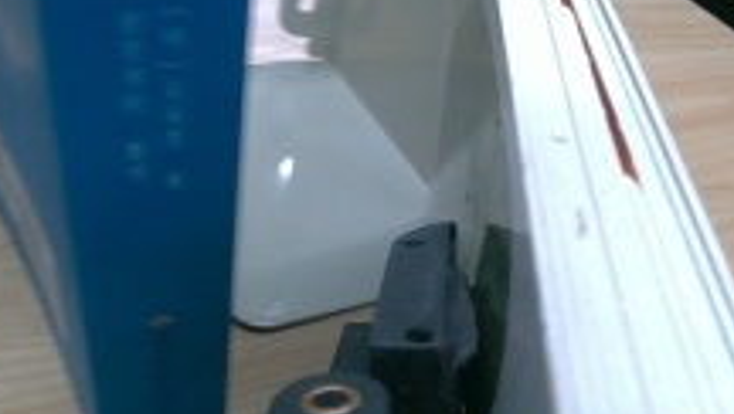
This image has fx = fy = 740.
> The spot at pixel <144, 127> is less than 5 cm from camera, true? True or false?
false
> Say the depth of the spot at pixel <698, 161>.
32.1 cm
> Please report the distance between the lens and the spot at pixel <208, 22>.
10.9 cm
> Now find how far the spot at pixel <385, 120> is from the spot at pixel <208, 22>.
17.9 cm
